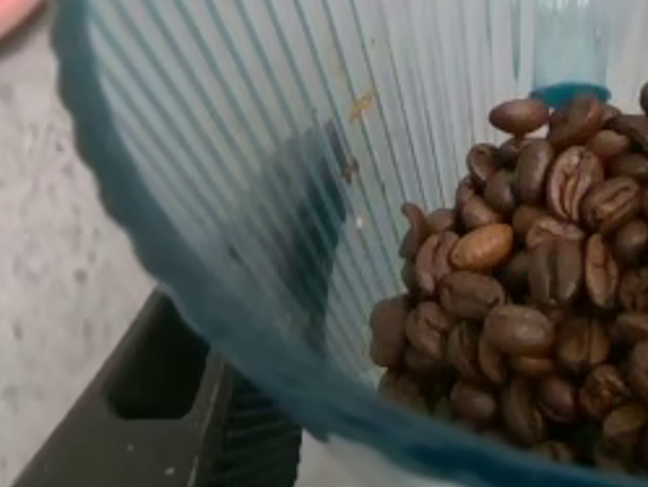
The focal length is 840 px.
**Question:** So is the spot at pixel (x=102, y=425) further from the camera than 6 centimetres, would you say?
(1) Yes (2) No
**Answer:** 1

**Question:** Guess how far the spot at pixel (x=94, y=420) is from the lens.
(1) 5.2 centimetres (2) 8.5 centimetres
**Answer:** 2

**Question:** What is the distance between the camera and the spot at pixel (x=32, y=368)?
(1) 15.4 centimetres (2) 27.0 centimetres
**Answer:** 2

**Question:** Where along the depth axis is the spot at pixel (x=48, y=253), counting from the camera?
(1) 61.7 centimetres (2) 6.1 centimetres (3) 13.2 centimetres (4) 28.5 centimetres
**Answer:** 4

